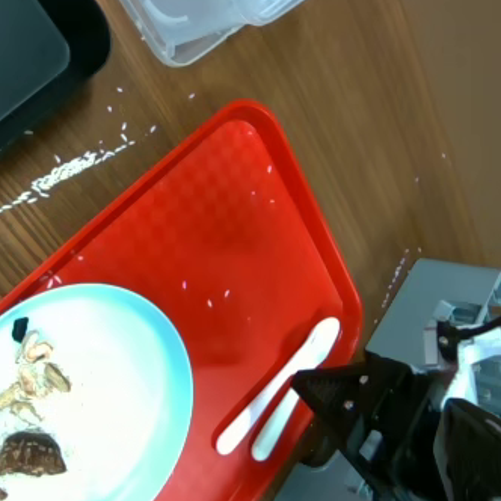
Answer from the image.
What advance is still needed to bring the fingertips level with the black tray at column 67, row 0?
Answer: ~26.5 cm
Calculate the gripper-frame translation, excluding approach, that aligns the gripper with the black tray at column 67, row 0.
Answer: 8.3 cm to the left, 7.8 cm up
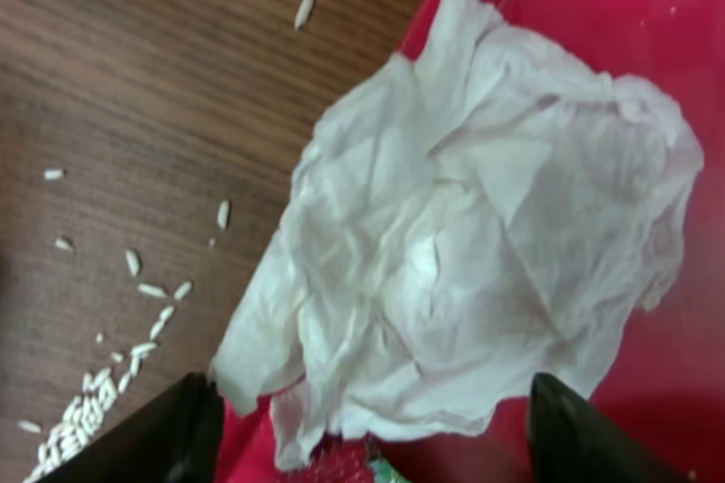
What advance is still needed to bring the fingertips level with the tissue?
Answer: ~2.1 cm
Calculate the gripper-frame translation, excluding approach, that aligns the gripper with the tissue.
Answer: 2.2 cm to the right, 2.1 cm up
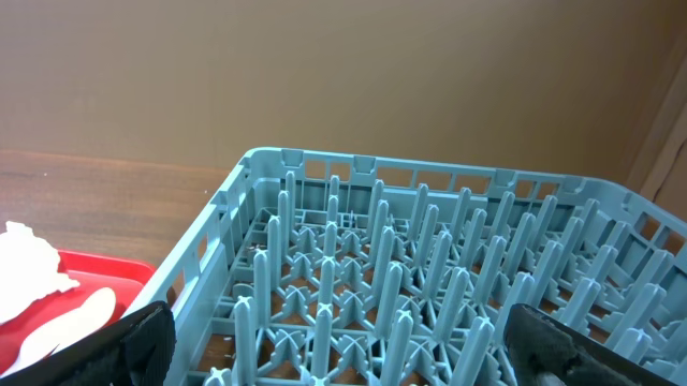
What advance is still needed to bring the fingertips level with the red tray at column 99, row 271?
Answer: ~21.4 cm
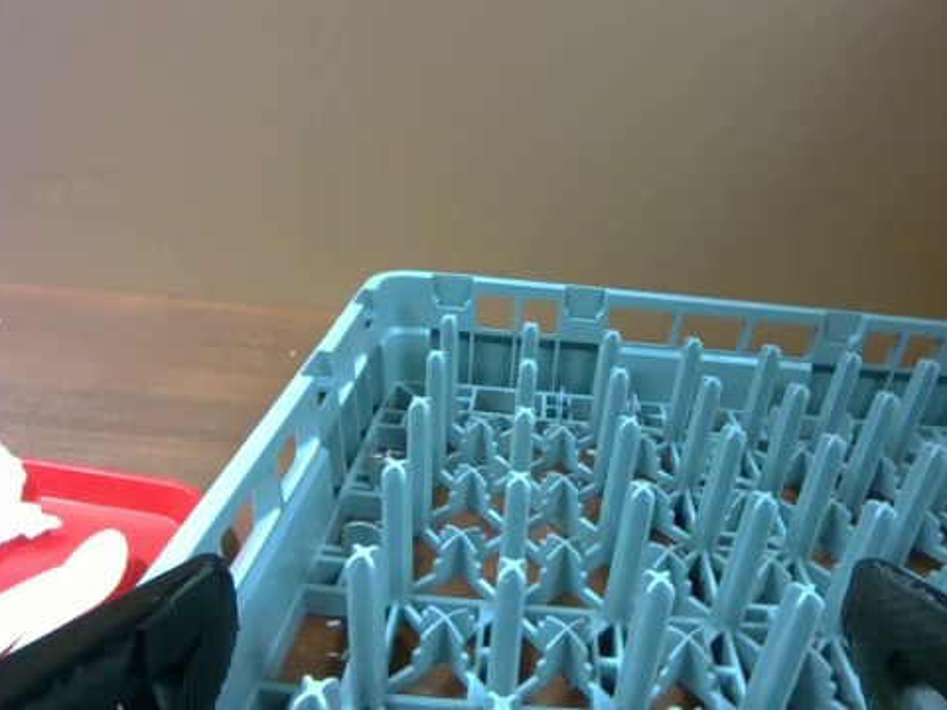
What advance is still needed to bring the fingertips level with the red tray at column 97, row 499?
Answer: ~21.4 cm
